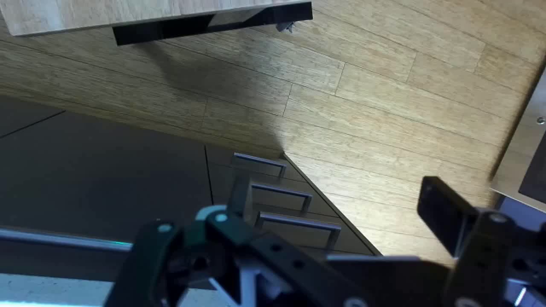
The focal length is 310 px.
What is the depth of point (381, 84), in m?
1.348
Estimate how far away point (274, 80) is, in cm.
122.7
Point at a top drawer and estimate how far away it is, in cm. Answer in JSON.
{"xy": [220, 156], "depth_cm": 99.5}
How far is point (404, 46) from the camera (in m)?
1.323
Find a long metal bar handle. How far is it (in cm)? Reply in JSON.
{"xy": [288, 220], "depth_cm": 58.3}
